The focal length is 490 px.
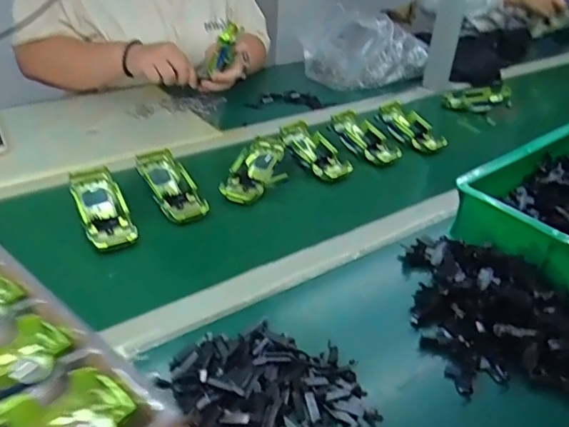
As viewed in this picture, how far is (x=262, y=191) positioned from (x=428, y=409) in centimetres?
36.7

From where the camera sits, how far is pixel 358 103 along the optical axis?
1.011m

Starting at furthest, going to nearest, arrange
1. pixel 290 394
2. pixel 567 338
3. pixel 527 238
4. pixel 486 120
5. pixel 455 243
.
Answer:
pixel 486 120
pixel 455 243
pixel 527 238
pixel 567 338
pixel 290 394

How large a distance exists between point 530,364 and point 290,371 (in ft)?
0.707

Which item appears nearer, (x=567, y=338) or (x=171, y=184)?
(x=567, y=338)

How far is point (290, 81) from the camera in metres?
1.086

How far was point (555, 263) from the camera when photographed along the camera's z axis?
19.79 inches

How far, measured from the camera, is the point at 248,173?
28.63 inches

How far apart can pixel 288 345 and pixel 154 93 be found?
0.655 m

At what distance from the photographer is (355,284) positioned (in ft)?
1.837

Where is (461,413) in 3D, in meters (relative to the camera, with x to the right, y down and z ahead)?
(0.150, 0.169, 0.417)

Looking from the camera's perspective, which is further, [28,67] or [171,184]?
[28,67]

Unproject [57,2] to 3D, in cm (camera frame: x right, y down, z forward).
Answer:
(-41.4, -38.4, 89.8)

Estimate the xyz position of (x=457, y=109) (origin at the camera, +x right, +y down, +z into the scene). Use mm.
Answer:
(361, -216, 1026)

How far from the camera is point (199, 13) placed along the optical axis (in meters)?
1.015

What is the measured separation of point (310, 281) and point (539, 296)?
23.3 cm

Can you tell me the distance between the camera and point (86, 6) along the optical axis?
91.1 cm

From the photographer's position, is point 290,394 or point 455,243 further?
point 455,243

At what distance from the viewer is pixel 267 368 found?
1.400ft

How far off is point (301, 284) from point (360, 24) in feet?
2.380

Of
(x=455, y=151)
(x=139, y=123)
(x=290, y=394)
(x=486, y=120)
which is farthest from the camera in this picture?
(x=455, y=151)

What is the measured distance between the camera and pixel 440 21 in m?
1.040

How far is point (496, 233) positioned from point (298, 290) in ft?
0.754
